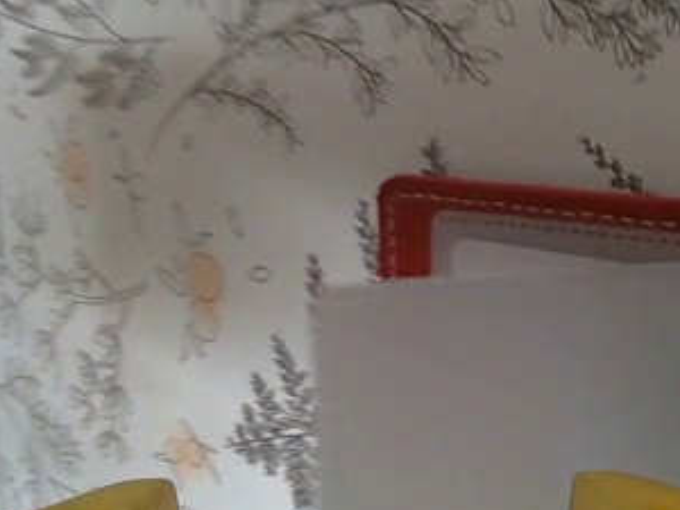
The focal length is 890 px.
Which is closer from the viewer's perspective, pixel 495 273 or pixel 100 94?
pixel 495 273

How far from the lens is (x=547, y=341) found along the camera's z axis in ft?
0.406

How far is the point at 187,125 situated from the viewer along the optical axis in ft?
0.633

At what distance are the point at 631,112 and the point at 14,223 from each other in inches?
7.68

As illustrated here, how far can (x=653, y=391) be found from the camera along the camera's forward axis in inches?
4.55

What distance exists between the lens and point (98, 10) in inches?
8.29

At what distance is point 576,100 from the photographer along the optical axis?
125mm

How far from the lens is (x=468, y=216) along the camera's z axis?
0.467 feet

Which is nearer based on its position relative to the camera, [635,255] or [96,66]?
[635,255]

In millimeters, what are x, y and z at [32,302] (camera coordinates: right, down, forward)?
(-88, 13, 259)

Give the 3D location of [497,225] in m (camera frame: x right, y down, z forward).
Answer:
(0.025, -0.005, 0.138)

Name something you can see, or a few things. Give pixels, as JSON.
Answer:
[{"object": "pale flat rectangle", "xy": [540, 406]}]

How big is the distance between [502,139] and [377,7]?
3.3 cm

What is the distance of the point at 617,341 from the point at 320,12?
0.080 metres

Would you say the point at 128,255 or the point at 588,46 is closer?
the point at 588,46

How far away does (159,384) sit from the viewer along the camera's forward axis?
21.7 centimetres

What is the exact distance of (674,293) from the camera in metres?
0.113
